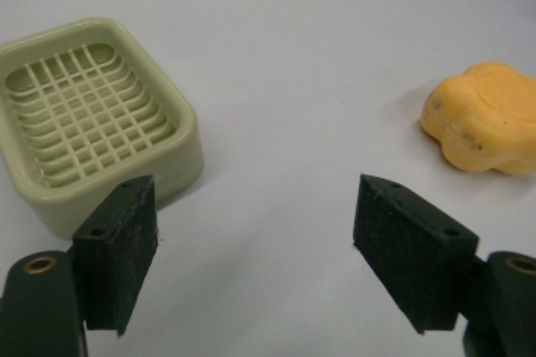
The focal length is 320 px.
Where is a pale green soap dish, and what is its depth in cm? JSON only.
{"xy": [93, 122], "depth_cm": 17.3}
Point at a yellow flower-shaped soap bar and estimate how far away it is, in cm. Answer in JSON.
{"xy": [478, 115], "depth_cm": 15.8}
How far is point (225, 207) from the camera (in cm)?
16.3
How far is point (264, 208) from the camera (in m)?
0.16
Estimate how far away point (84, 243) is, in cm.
6.8
